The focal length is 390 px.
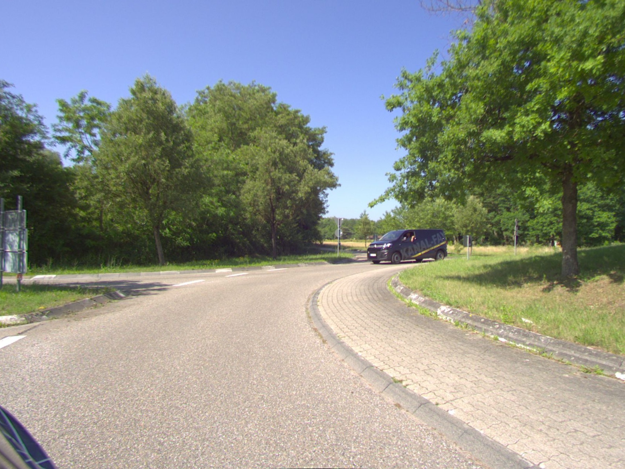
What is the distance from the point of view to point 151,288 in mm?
12033

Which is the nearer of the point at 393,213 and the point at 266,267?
the point at 266,267

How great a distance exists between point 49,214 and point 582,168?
2202 cm

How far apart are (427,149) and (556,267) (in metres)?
4.39

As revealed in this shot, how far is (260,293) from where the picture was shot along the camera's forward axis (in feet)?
35.0

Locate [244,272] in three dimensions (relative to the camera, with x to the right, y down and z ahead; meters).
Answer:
(-3.19, 1.73, 18.42)

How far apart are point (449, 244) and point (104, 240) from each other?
63.8 ft

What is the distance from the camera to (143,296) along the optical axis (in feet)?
33.3

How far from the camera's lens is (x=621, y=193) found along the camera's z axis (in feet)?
33.7

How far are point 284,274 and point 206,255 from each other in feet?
34.6

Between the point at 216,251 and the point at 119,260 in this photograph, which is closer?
the point at 119,260

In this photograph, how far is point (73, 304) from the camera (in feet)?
27.2

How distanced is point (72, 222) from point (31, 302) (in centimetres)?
1536

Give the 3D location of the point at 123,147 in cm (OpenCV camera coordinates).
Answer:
(-809, -359, 1682)

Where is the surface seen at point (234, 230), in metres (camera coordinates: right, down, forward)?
(-5.23, -0.29, 26.12)

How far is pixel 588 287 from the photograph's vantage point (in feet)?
24.6

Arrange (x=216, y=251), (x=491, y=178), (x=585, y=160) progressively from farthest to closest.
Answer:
1. (x=216, y=251)
2. (x=491, y=178)
3. (x=585, y=160)

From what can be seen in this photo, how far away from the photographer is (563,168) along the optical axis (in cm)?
805

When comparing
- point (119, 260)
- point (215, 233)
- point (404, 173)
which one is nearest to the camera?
point (404, 173)

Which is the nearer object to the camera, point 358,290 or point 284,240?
point 358,290

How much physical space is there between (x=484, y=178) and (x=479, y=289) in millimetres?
2401

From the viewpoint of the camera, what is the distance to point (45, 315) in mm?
7347

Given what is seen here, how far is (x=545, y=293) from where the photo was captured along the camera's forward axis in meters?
7.59
